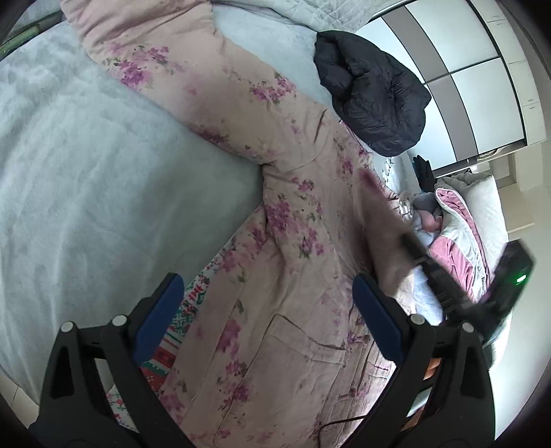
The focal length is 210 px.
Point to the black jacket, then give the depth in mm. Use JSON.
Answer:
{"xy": [375, 93], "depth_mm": 403}

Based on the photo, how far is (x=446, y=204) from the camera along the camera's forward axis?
48.5 cm

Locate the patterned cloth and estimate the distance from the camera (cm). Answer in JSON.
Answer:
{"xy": [186, 310], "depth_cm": 16.5}

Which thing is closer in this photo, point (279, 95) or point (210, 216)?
point (210, 216)

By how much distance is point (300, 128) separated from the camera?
0.890ft

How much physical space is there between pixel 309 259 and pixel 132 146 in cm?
21.0

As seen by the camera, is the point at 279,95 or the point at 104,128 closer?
the point at 104,128

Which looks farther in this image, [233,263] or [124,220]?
[233,263]

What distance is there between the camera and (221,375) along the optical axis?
14.8 centimetres

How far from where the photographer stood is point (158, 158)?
0.576 feet

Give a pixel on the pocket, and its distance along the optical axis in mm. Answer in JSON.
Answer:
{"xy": [303, 331], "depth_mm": 204}

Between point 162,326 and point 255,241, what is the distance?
0.144m

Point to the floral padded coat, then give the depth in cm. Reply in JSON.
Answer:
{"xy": [282, 241], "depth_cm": 20.8}

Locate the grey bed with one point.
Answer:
[86, 193]

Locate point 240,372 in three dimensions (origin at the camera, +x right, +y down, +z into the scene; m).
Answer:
(-0.026, 0.141, 0.159)

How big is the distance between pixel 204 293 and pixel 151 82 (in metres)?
0.228

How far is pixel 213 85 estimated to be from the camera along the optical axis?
20.0cm

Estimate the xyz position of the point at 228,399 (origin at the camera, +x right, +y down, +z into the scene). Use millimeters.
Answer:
(-37, 166, 142)

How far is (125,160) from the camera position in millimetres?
151

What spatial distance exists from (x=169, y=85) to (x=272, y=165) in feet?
0.508

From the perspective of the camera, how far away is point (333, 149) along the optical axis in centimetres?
32.2

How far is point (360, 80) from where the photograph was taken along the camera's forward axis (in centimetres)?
39.8
